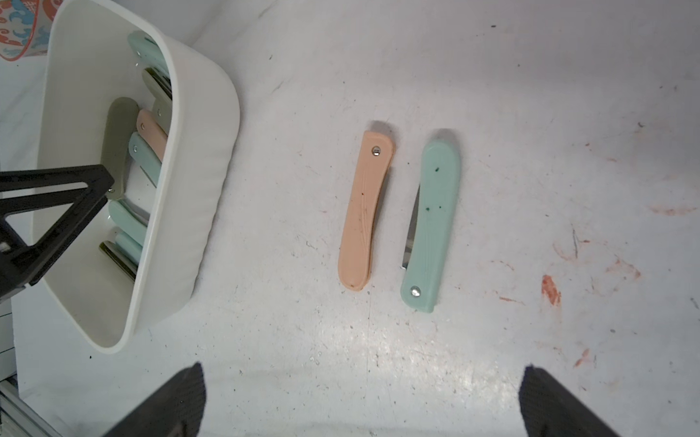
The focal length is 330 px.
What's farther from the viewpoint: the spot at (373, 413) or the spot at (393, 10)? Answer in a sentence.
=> It's the spot at (373, 413).
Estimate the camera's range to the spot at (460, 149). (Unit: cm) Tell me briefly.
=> Around 18.6 cm.
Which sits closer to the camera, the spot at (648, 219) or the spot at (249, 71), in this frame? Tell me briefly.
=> Should be the spot at (648, 219).
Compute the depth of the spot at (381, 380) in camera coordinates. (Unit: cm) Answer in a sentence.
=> That's 23.0 cm.
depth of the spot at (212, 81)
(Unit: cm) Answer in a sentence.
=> The spot at (212, 81) sits about 22.7 cm away.
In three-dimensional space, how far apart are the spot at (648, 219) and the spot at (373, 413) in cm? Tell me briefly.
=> 19.8 cm
